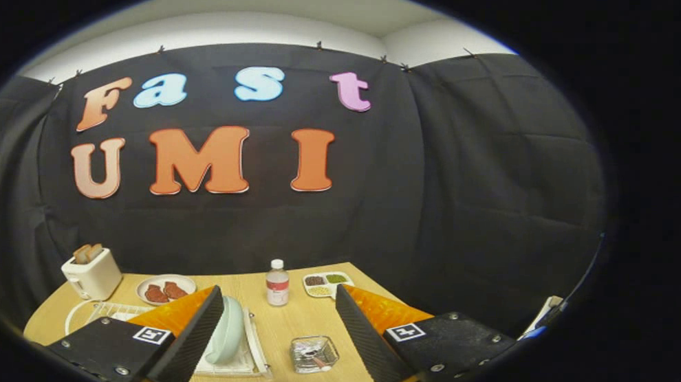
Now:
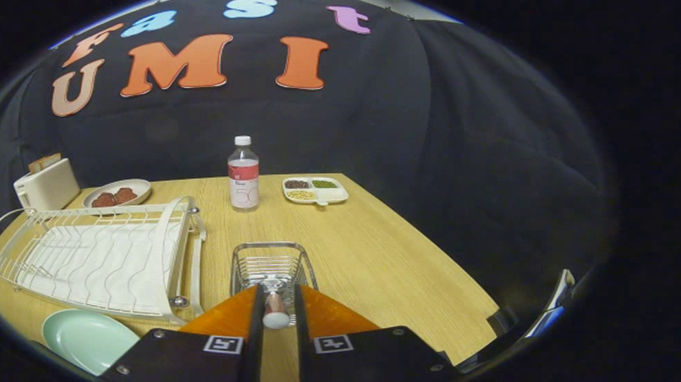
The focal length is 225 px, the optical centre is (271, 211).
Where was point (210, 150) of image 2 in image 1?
[239, 250]
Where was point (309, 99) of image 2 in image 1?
[319, 200]
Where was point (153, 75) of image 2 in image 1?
[179, 174]
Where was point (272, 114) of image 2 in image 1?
[289, 217]
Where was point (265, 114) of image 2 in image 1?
[283, 218]
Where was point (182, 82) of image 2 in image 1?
[209, 186]
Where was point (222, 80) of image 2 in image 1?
[245, 186]
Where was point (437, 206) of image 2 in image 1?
[432, 274]
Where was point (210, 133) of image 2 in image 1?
[237, 236]
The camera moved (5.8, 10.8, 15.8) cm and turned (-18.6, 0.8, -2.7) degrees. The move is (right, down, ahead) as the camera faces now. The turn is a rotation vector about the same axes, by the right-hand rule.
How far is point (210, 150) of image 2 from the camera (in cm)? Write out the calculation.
Match in image 1: (239, 250)
Lens distortion: too large to triangulate
Depth ~ 67.6 cm
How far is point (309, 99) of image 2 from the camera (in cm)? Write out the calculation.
Match in image 1: (319, 200)
Lens distortion: too large to triangulate
Depth ~ 62.5 cm
